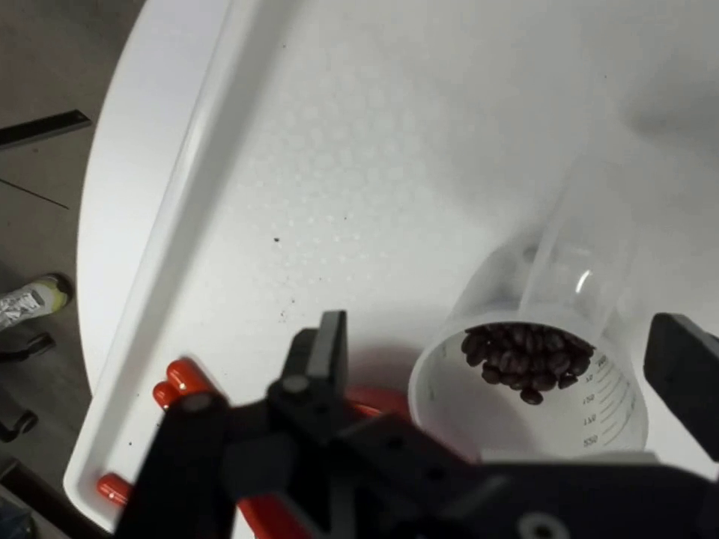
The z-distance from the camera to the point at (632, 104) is 8.7 inches.
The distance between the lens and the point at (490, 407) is 10.9 inches.
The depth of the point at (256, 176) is 11.7 inches.
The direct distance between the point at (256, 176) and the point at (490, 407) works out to 6.8 inches.
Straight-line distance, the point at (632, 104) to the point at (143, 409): 15.2 inches.
